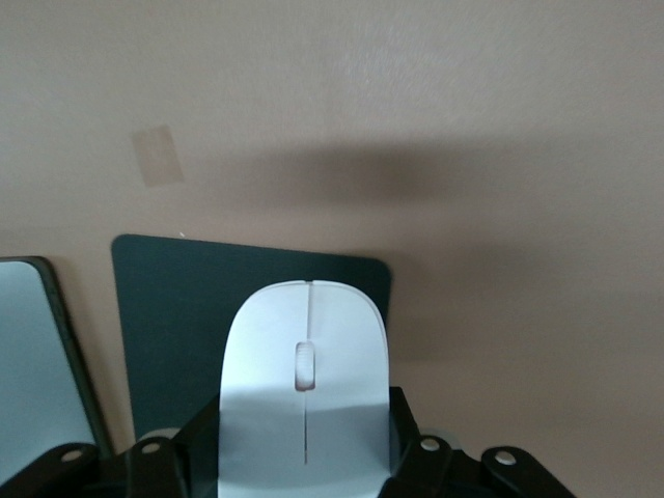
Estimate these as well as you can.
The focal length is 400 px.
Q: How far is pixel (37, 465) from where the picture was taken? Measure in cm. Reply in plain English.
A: From the look of it, pixel (37, 465) is 10.4 cm from the camera.
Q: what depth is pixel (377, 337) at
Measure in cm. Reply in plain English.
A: The photo places pixel (377, 337) at a depth of 14.5 cm.
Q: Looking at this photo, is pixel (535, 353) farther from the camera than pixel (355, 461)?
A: Yes
